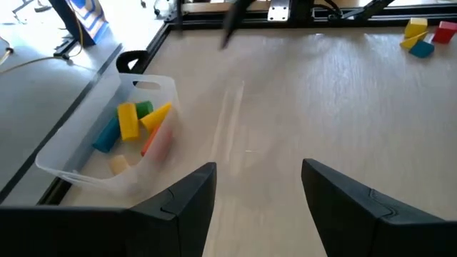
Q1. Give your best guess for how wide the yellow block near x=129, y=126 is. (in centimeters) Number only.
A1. 3.0

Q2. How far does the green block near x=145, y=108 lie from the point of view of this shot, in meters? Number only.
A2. 0.415

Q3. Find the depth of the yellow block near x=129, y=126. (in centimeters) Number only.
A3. 38.6

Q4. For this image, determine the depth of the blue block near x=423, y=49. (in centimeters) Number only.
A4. 46.0

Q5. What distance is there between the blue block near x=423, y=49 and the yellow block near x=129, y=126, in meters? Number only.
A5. 0.583

